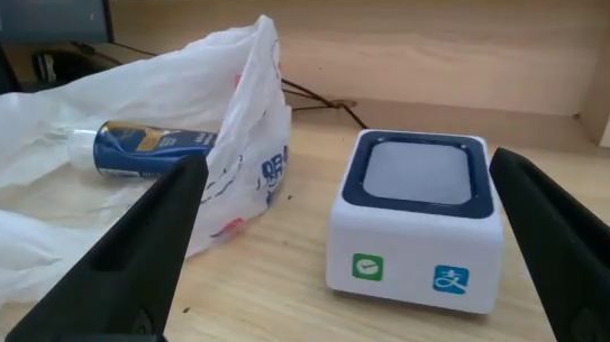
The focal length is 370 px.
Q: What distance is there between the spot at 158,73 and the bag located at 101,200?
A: 165mm
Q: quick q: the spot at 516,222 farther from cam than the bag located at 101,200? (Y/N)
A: N
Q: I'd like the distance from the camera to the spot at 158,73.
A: 432mm
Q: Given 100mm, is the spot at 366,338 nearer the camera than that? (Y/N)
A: N
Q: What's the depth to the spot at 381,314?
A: 211mm
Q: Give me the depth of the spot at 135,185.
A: 361mm
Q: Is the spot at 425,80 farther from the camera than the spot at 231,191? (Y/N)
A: Y
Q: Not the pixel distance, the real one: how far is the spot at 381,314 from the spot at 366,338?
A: 18mm
